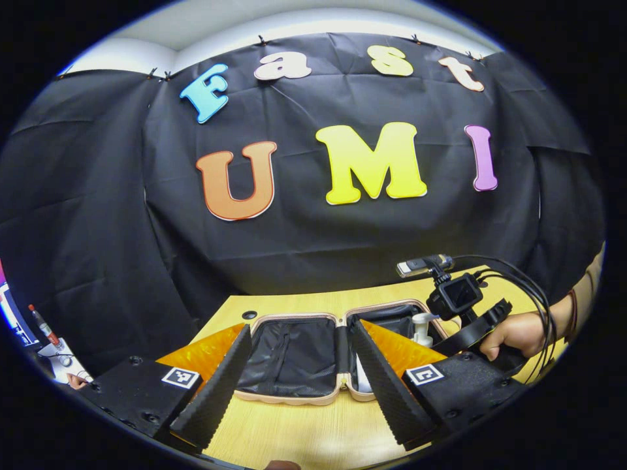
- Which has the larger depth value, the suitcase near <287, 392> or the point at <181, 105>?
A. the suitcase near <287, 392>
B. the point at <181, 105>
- B
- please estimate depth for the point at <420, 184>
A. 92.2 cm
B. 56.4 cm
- B
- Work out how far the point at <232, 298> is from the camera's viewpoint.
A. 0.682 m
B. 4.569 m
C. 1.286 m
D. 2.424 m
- A
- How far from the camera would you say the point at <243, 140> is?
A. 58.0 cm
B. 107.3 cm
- A
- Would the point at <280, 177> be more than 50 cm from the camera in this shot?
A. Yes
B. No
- A
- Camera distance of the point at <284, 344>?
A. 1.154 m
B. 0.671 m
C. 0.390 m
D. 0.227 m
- C
